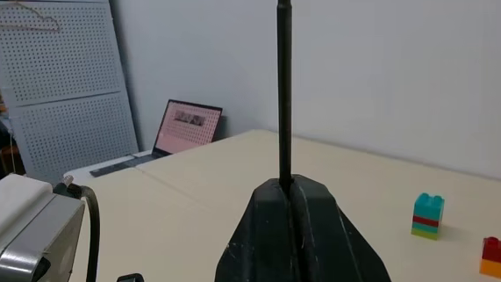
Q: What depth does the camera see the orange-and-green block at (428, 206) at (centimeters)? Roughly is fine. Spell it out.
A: forty-three centimetres
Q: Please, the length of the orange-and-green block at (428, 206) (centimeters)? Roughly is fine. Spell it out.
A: five centimetres
